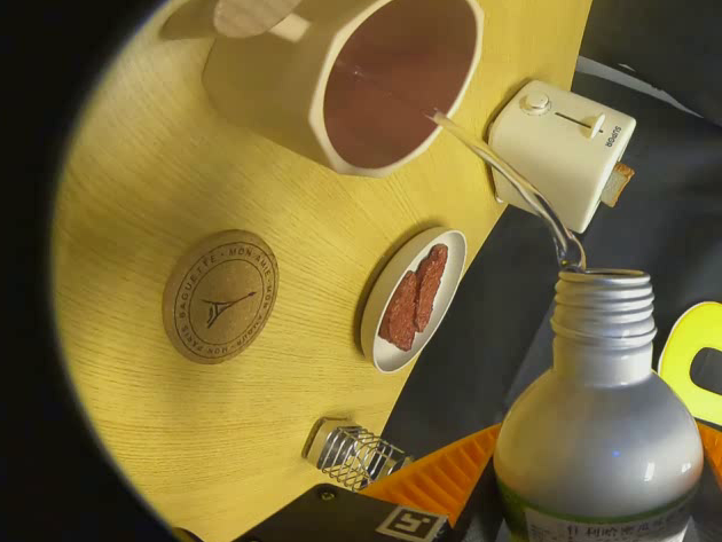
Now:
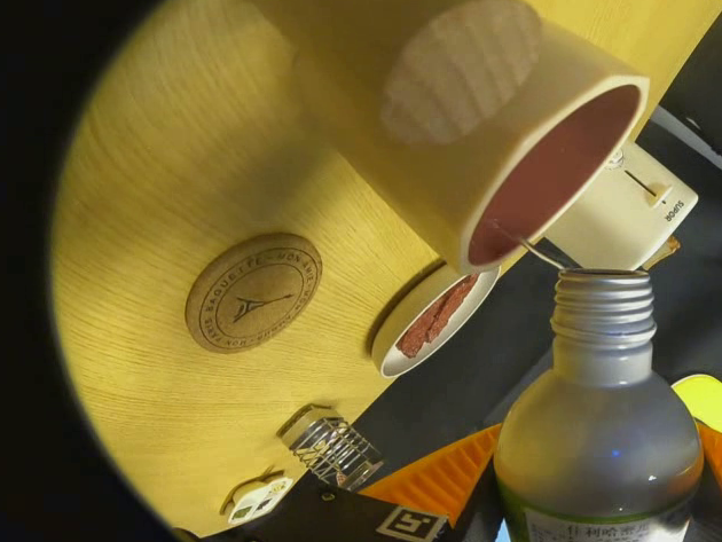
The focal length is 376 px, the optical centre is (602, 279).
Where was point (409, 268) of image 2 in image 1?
[369, 253]
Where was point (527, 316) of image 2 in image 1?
[514, 286]
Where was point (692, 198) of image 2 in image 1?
[630, 122]
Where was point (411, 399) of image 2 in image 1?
[431, 395]
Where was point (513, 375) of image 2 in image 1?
[520, 345]
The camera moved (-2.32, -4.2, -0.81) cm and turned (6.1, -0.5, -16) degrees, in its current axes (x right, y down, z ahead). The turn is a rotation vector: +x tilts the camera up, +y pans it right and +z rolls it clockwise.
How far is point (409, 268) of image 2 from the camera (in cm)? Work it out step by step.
Same point in image 1: (369, 253)
Lens distortion: too large to triangulate
Estimated depth ≈ 29.7 cm
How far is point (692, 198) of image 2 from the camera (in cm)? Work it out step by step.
Same point in image 1: (630, 122)
Lens distortion: too large to triangulate
Estimated depth ≈ 47.0 cm
